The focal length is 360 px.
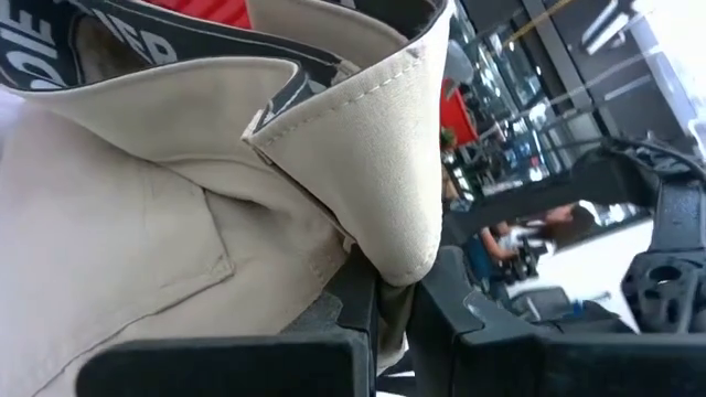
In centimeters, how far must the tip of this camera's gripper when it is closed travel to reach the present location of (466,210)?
48.8

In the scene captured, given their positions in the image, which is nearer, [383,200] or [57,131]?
[383,200]

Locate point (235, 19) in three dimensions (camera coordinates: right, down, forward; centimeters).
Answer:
(-13.9, -21.1, 40.8)

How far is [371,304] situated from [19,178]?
0.573ft

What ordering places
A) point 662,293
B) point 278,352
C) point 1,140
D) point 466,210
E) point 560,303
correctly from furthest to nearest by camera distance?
point 560,303, point 466,210, point 662,293, point 1,140, point 278,352

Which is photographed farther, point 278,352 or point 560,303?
point 560,303

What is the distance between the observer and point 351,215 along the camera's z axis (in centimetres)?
8.8

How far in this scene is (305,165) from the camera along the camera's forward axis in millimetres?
82

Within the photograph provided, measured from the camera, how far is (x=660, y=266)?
27.3cm

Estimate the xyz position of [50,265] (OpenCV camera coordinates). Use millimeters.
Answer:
(-124, 25, 143)

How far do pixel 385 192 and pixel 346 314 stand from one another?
0.03 metres

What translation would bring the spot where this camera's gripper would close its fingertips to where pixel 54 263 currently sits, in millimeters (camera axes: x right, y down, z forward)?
(-133, 6, 34)

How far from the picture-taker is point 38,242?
14.5 centimetres

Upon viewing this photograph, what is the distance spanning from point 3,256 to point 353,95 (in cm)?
16.1

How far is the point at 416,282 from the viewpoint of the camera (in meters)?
0.09

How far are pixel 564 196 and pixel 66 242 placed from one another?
0.52m

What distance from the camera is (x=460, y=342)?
0.06 meters

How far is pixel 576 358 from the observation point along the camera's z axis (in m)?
0.04

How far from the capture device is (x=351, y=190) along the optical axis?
3.29 inches

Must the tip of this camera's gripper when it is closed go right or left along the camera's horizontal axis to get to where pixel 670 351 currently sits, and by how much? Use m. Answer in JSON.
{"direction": "right", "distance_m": 0.021}

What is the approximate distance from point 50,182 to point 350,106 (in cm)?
16.0

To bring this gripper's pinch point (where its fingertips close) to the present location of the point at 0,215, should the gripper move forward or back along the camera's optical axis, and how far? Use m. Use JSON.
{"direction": "forward", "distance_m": 0.036}

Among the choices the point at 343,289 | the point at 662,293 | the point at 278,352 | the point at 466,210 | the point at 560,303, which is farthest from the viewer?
the point at 560,303

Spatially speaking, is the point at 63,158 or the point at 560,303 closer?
the point at 63,158

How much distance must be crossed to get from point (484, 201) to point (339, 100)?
20.47 inches

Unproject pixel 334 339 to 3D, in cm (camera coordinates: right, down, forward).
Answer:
(-0.2, 1.4, 3.7)

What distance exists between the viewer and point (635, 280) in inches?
10.68
